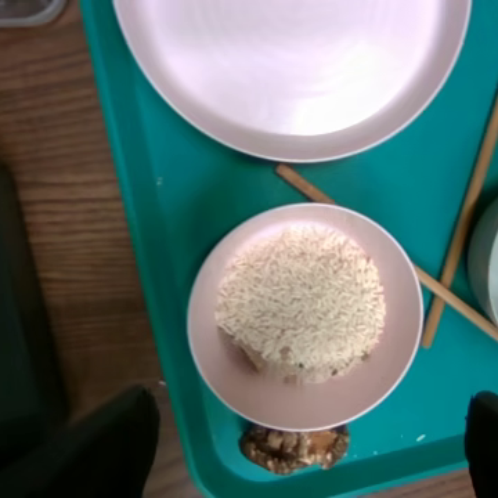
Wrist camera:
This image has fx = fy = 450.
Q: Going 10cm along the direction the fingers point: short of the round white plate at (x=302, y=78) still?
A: yes
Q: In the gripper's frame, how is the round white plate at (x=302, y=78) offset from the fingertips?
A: left by 0.6cm, up by 4.8cm and forward by 19.5cm
